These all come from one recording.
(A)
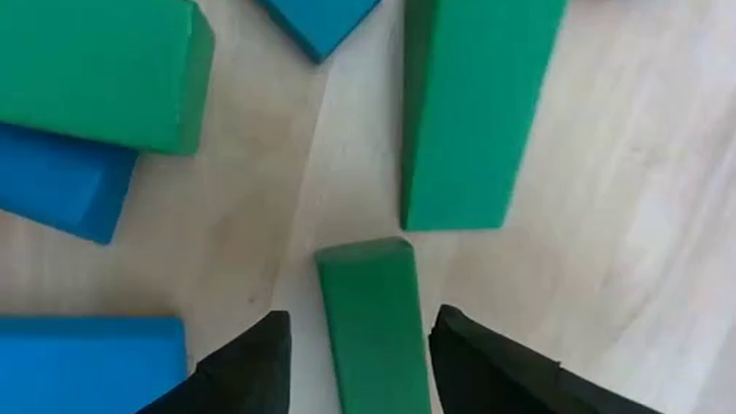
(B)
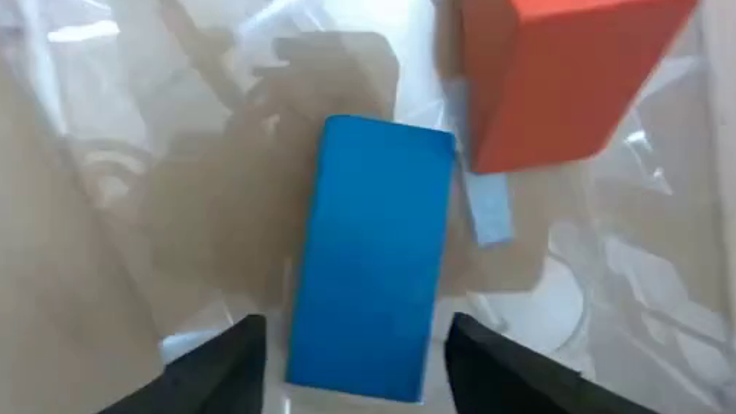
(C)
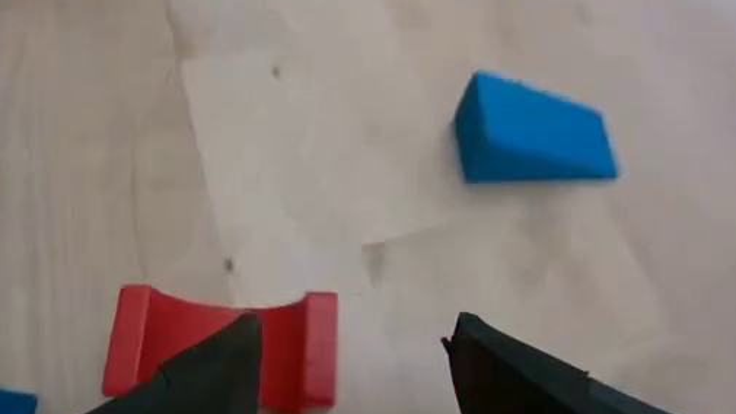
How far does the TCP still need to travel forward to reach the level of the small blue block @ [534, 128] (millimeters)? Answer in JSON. {"answer_mm": 69}
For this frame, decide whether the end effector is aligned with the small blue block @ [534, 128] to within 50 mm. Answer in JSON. {"answer": false}
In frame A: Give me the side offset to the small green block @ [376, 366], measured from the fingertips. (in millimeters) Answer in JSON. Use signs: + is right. {"right_mm": 4}
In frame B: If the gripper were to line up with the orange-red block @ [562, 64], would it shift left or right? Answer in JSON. {"answer": "right"}
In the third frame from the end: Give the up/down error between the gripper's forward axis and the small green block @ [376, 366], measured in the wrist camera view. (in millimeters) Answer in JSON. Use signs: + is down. {"down_mm": 15}
